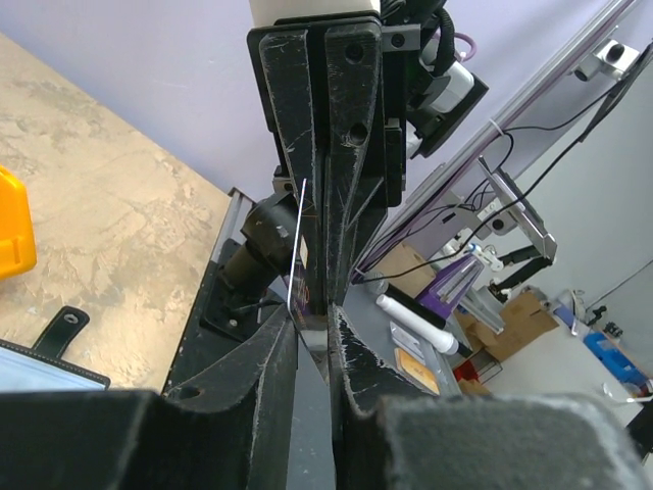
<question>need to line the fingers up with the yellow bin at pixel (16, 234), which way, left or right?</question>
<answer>Left</answer>
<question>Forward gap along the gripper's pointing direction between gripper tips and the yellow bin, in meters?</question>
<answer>0.130 m</answer>
